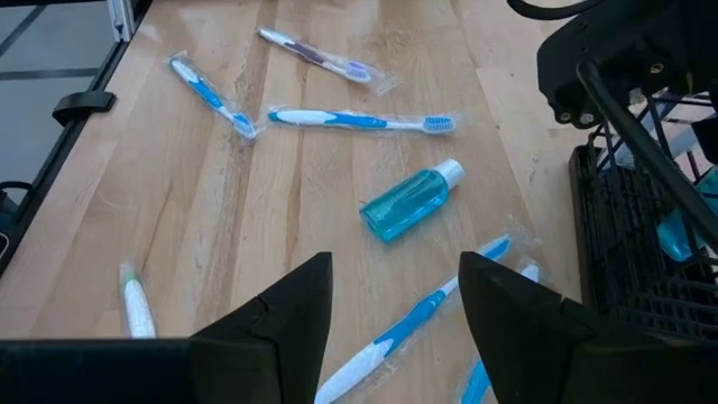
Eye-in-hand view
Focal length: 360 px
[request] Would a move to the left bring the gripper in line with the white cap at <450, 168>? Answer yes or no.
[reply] no
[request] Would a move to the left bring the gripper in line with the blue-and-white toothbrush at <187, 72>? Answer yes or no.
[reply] yes
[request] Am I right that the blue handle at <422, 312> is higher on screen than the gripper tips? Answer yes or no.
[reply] No.
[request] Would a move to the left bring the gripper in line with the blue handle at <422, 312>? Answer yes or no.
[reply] no
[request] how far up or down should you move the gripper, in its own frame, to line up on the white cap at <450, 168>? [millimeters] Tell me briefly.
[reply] The gripper should go 21 mm down.
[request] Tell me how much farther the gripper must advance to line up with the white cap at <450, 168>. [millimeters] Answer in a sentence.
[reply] Counting only the direction the gripper points, the white cap at <450, 168> is ahead of the jaw tips by 190 mm.
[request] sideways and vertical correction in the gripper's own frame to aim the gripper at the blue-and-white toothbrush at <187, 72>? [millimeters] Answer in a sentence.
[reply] Move the gripper 205 mm to the left and 52 mm up.
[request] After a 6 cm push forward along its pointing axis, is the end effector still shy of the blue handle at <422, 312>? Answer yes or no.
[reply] yes
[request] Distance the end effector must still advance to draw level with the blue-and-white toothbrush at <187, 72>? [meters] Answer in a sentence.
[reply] Ignoring sideways offset, the blue-and-white toothbrush at <187, 72> is ahead of the fingertips along the approach axis by 0.333 m.
